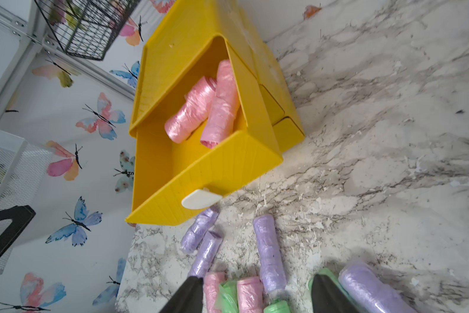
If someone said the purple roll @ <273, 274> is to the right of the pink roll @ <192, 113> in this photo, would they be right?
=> yes
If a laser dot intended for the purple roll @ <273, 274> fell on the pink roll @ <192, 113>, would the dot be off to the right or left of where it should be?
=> left
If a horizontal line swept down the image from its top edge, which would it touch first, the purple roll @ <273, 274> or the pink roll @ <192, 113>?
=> the pink roll
